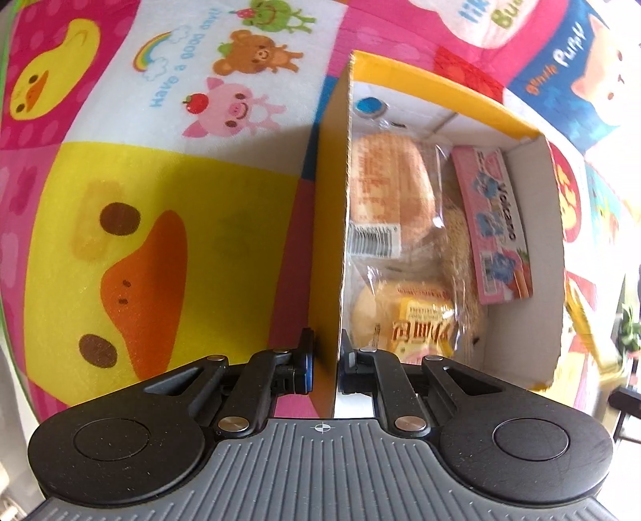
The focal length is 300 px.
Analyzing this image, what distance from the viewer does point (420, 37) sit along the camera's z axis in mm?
228

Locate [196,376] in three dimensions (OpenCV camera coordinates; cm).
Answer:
(-3.9, 3.4, 8.1)

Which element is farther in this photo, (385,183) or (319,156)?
(319,156)

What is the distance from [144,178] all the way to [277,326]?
13.1 centimetres

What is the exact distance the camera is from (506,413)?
0.058 metres

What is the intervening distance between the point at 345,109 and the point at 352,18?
0.594 ft

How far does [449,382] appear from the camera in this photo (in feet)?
0.247

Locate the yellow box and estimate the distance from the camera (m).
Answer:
(436,86), 0.138 m

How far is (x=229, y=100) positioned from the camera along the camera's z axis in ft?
0.617

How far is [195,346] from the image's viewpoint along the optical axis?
169 millimetres

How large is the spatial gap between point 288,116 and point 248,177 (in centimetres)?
5.6

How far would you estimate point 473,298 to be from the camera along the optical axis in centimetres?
18.5

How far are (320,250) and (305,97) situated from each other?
128 mm

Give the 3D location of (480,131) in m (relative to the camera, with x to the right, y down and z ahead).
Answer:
(0.104, -0.089, 0.171)

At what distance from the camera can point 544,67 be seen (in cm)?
21.7

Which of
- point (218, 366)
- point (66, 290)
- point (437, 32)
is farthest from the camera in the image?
point (437, 32)

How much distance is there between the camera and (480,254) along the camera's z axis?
0.186m

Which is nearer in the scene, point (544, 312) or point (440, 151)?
point (544, 312)
